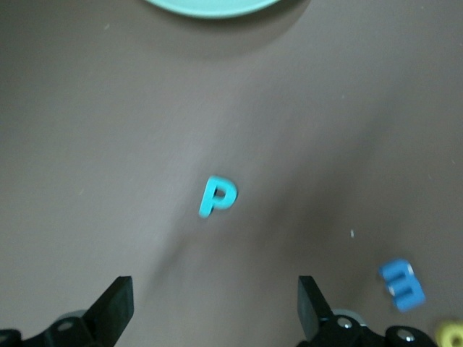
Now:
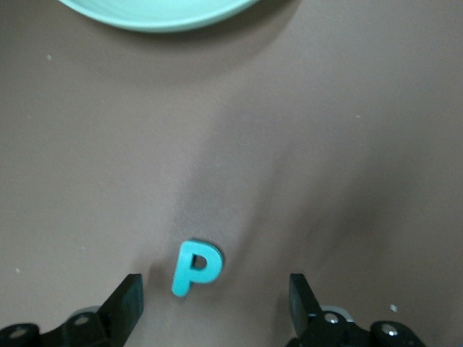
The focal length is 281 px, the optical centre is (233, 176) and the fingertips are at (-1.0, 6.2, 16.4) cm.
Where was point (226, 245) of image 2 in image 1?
[240, 182]
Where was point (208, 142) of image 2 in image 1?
[231, 106]
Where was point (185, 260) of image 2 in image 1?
[209, 191]
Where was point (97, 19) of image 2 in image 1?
[149, 1]
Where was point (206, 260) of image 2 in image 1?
[224, 193]
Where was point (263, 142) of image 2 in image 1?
[272, 109]
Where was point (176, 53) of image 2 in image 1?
[209, 34]
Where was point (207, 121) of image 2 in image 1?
[230, 89]
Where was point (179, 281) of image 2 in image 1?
[204, 206]
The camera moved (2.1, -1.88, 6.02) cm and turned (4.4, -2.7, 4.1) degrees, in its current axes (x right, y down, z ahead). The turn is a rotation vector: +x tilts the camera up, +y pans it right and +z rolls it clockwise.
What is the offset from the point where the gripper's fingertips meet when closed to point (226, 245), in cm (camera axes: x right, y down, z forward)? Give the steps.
In image 1: (240, 182)
Lens distortion: small
With the camera's turn undone = (240, 182) rotated by (-4.4, 2.7, -4.1) degrees = (255, 203)
Disparity in y = 203 - 245 = -42 px
Pixels from centre = 203 - 176 = 27 px
Depth = (focal length · move down - pixels from centre · move ahead) / disparity = (281 · (-1.88) - 27 · 6.02) / (-42) = (-528.28 - 162.54) / (-42) = -690.82 / (-42) = 16.4 cm
Right of the camera = (x - centre x) · depth / focal length = (226 - 233) · 16.4 / 281 = -0.4 cm
Down from the camera = (y - centre y) · depth / focal length = (245 - 176) · 16.4 / 281 = 4.0 cm
Offset = (right, down, depth) - fingertips = (-0.4, 4.0, 16.4) - (-1.0, 6.2, 16.4) = (0.6, -2.2, 0.0) cm
If I closed now, would that point be between the fingertips? no
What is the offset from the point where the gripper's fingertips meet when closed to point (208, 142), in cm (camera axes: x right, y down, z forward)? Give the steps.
In image 1: (231, 106)
Lens distortion: small
With the camera's turn undone = (231, 106) rotated by (-4.4, 2.7, -4.1) degrees = (240, 128)
Disparity in x = 240 - 208 = 32 px
Pixels from centre = 240 - 233 = 7 px
Depth = (focal length · move right - pixels from centre · move ahead) / disparity = (281 · 2.1 - 7 · 6.02) / 32 = (590.1 - 42.14) / 32 = 547.96 / 32 = 17.1 cm
Right of the camera = (x - centre x) · depth / focal length = (208 - 233) · 17.1 / 281 = -1.5 cm
Down from the camera = (y - centre y) · depth / focal length = (142 - 176) · 17.1 / 281 = -2.1 cm
Offset = (right, down, depth) - fingertips = (-1.5, -2.1, 17.1) - (-1.0, 6.2, 16.4) = (-0.5, -8.3, 0.7) cm
If I closed now, would that point be between the fingertips? no
